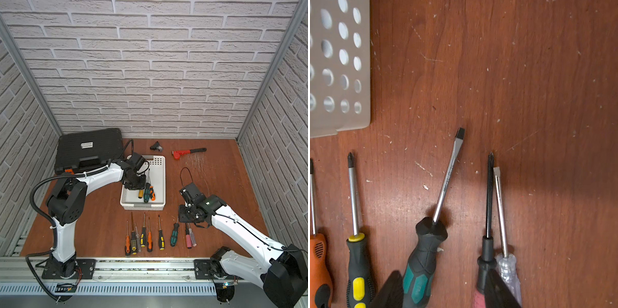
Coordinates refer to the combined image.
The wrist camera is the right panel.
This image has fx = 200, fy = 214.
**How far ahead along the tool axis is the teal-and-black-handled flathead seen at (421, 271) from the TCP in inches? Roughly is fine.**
2 inches

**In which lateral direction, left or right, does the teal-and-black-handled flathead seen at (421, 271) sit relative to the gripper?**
left

